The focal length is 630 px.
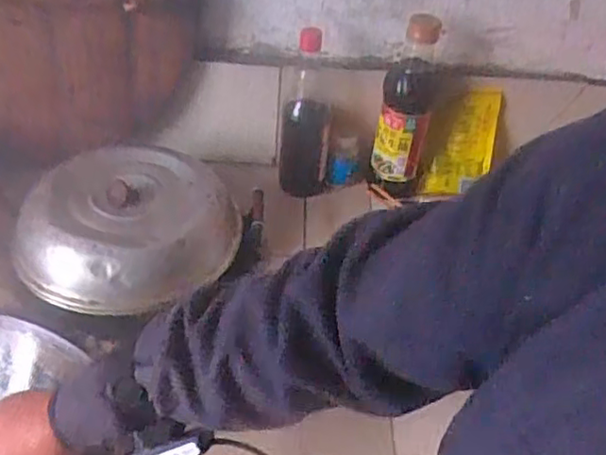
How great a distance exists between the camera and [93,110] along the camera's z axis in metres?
0.91

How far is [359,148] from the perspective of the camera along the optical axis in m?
0.96

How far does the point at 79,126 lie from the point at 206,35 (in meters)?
0.23

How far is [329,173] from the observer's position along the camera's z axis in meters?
0.97

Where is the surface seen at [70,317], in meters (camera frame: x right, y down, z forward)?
(-0.267, 0.103, 0.728)

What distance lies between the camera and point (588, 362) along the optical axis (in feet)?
0.73

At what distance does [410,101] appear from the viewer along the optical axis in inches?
37.16

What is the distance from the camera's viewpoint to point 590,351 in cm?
22.4

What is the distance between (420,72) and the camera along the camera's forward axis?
34.50 inches

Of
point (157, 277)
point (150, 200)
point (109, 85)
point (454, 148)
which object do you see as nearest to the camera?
point (157, 277)

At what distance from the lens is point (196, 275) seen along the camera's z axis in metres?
0.74

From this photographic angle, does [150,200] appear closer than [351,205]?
Yes

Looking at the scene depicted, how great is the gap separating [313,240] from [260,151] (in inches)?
6.63

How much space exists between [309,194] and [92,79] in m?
0.35

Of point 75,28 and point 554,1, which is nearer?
point 75,28

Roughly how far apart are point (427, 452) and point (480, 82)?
1.798ft

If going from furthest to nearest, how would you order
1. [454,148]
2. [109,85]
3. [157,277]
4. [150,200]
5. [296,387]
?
[454,148]
[109,85]
[150,200]
[157,277]
[296,387]

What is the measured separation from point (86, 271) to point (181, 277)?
10.6cm

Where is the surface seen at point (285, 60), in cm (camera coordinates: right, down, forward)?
(-2.5, -23.4, 89.3)

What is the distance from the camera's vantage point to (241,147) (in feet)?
3.25

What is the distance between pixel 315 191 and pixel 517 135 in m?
0.33

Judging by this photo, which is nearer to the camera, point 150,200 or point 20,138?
point 150,200

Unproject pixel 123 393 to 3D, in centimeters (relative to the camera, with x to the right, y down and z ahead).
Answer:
(-14.0, 12.9, 49.3)
